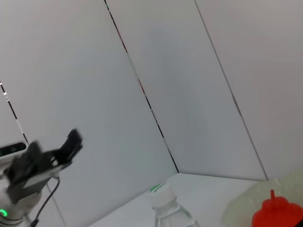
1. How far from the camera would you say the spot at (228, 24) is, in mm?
It's 599 millimetres away.
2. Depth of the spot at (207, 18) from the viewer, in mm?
About 640 millimetres.
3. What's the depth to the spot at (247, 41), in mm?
575 millimetres.
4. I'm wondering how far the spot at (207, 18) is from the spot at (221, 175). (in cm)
I get 44.0 centimetres.
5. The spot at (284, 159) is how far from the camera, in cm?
About 61.6 centimetres from the camera.
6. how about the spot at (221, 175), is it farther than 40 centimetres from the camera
Yep.
